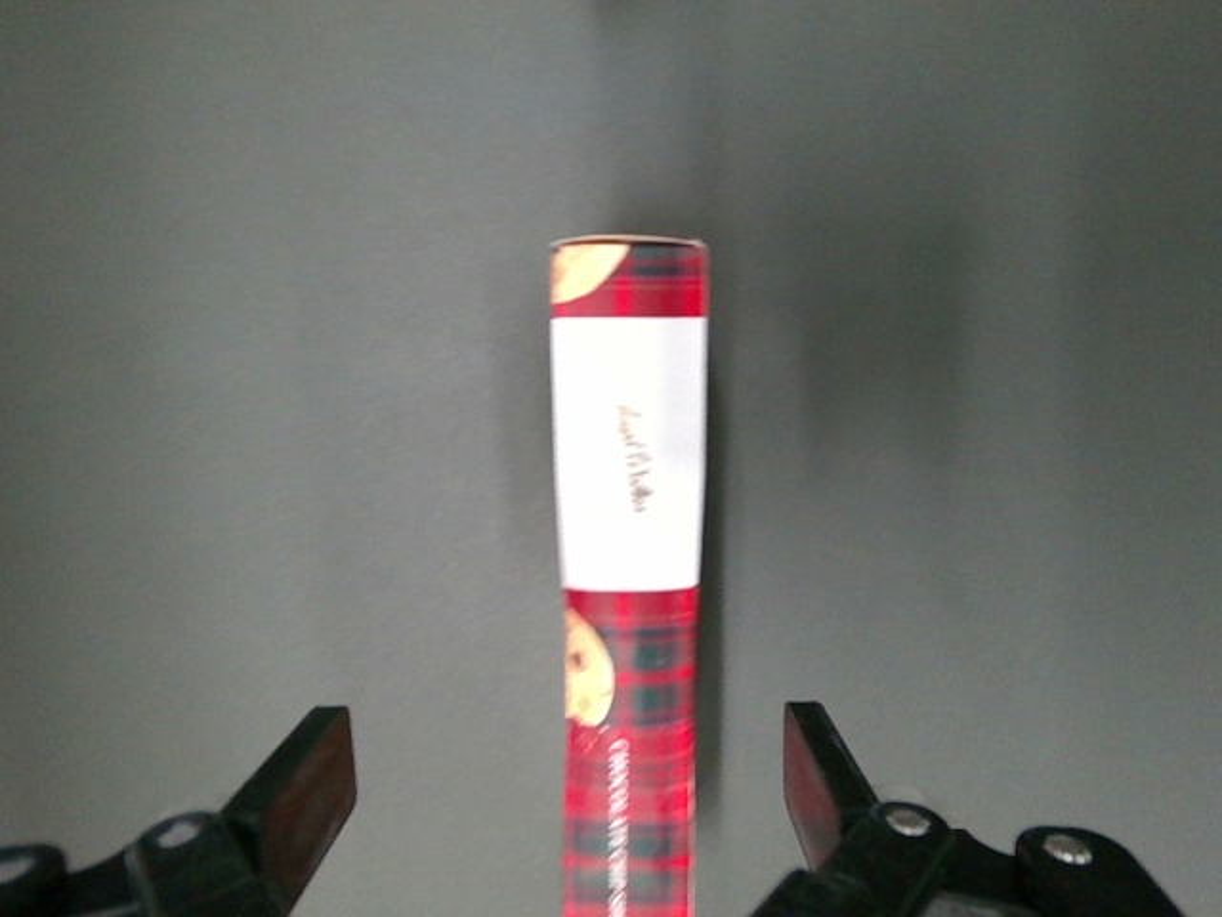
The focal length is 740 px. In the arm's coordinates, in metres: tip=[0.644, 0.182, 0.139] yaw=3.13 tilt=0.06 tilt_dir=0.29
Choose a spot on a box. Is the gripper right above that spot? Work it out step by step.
Box: pixel (631, 574)
Where the gripper would land: (580, 630)
Error right in the picture ≈ 0.015 m
Error up in the picture ≈ 0.017 m
Picture right, in the arm's axes = (cos(yaw), sin(yaw)) = (cos(3.13), sin(3.13)) = (-1.000, 0.012)
Picture up, in the arm's axes = (-sin(yaw), cos(yaw)) = (-0.012, -1.000)
Move = error right * picture right + error up * picture up = 0.015 * (-1.000, 0.012) + 0.017 * (-0.012, -1.000) = (-0.015, -0.017) m
Target = tip + move = (0.644, 0.182) + (-0.015, -0.017) = (0.629, 0.165) m
Length of the move = sqrt((-0.015)^2 + (-0.017)^2) = 0.023 m
Lined up (within 0.02 m)? 0.023 >= 0.02, so no
